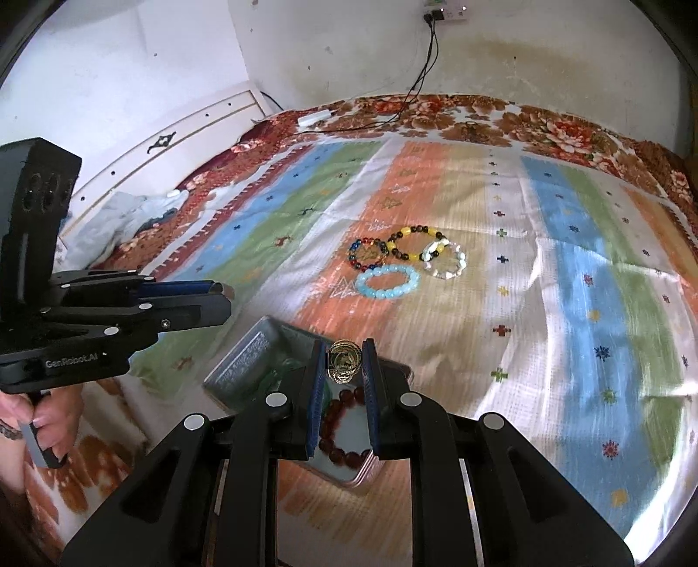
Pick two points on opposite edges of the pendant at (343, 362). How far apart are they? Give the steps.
Actual size ≈ 2.1 cm
Edges: (343, 339), (343, 383)
Apparent size = 383 - 339 = 44 px
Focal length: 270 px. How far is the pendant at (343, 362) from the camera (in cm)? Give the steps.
Depth = focal length * actual size / apparent size = 270 * 2.1 / 44 = 12.9 cm
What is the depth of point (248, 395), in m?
0.22
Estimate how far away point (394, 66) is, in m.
0.80
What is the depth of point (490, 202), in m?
0.41
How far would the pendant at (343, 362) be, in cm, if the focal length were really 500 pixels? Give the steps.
Depth = focal length * actual size / apparent size = 500 * 2.1 / 44 = 23.9 cm
